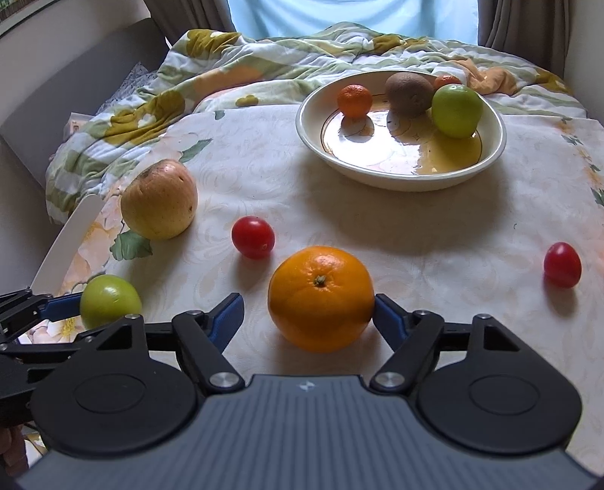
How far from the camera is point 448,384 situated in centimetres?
5.0

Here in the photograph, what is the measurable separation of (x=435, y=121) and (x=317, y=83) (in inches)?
20.85

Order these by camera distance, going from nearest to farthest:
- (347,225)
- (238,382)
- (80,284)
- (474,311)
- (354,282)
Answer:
(238,382) → (354,282) → (474,311) → (347,225) → (80,284)

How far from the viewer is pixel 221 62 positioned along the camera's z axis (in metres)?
0.816

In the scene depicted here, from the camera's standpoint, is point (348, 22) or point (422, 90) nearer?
point (422, 90)

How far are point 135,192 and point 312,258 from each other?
0.522 feet

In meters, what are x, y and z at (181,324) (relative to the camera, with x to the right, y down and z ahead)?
(-0.041, 0.031, 0.083)

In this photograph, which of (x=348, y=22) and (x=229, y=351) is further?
(x=348, y=22)

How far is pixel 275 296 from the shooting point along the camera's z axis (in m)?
0.121

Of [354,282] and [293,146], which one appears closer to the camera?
[354,282]

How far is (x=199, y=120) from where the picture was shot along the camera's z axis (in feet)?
1.195

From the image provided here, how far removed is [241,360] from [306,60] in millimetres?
887

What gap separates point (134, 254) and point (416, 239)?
246 mm

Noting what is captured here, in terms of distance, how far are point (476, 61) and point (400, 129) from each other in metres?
0.837

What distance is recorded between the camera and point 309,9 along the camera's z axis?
111.7 cm

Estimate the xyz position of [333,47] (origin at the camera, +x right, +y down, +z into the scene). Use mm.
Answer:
(98, -654, 838)

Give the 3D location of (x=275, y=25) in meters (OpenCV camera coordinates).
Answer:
(-0.167, -1.132, 1.231)

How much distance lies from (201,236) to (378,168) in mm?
159

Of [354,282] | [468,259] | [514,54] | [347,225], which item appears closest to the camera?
[354,282]

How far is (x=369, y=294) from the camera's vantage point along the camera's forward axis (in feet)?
0.402

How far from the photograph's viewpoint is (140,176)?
0.208 m

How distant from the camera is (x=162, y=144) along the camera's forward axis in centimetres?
34.4

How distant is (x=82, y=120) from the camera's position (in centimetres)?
78.0
